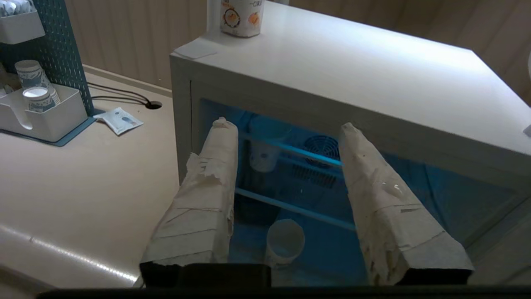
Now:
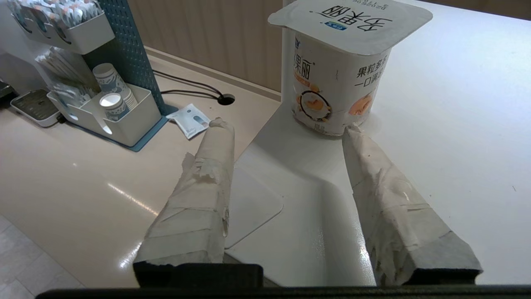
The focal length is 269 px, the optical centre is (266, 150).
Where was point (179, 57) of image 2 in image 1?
[103, 70]
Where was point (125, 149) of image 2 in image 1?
[46, 145]
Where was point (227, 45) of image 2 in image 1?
[154, 58]
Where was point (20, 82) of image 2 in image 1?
out of view
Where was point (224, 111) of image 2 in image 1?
[153, 114]
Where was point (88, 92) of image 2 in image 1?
[5, 88]
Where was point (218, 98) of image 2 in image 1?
[146, 104]
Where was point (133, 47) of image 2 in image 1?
[64, 46]
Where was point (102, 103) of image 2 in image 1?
[25, 94]
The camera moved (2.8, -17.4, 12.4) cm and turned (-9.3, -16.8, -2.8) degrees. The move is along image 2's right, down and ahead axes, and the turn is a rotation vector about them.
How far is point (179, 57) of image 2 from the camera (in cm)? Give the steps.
In image 1: (103, 70)
Lens distortion: small
Without the rotation = (103, 70) rotated by (9.3, 16.8, 2.8) degrees = (195, 27)
Parallax in y = 27 - 57 = -30 px
Pixels from centre = 27 - 150 = -123 px
Depth = (focal length · move down - pixels from centre · move ahead) / parallax = (269 · (-17.4) - (-123) · 12.4) / (-30) = (-4680.6 - (-1525.2)) / (-30) = -3155.4 / (-30) = 105.2 cm
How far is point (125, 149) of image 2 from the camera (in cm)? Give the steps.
In image 1: (46, 145)
Lens distortion: small
Without the rotation = (46, 145) rotated by (9.3, 16.8, 2.8) degrees = (154, 98)
Parallax in y = 98 - 149 = -51 px
Pixels from centre = 98 - 150 = -52 px
Depth = (focal length · move down - pixels from centre · move ahead) / parallax = (269 · (-17.4) - (-52) · 12.4) / (-51) = (-4680.6 - (-644.8)) / (-51) = -4035.8 / (-51) = 79.1 cm
